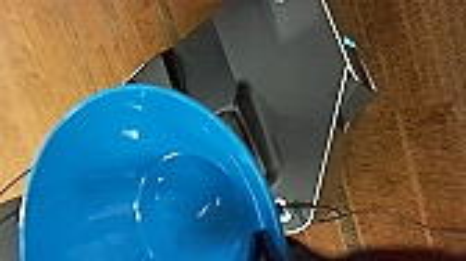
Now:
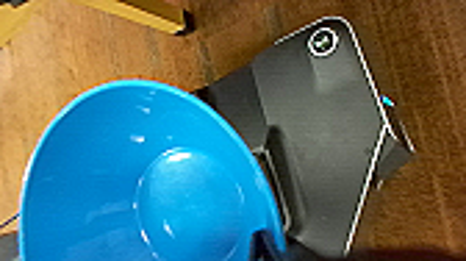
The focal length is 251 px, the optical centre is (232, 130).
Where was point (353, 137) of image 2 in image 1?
[317, 83]
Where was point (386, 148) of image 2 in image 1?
[349, 90]
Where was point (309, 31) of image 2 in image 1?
out of view
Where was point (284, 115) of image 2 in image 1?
[250, 68]
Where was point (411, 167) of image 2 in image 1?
[375, 106]
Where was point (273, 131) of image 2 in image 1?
[241, 88]
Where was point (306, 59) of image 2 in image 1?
[267, 6]
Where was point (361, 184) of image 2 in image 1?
[328, 127]
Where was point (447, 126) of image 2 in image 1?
[408, 62]
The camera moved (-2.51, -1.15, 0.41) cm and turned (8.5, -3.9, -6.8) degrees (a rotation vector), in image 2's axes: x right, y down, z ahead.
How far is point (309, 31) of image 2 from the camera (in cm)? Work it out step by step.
In image 1: out of view, so can't triangulate
Estimated depth ~ 51.4 cm
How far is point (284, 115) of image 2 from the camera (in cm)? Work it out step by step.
In image 1: (250, 68)
Lens distortion: small
With the camera's turn undone = (250, 68) rotated by (-8.5, 3.9, 6.8) degrees = (272, 109)
Disparity in x = 272 - 284 = -12 px
Pixels from centre = 272 - 232 = 40 px
Depth = (focal length * move right - pixels from centre * move ahead) / disparity = (251 * (-2.51) - 40 * 0.41) / (-12) = (-630.01 - 16.4) / (-12) = -646.41 / (-12) = 53.9 cm
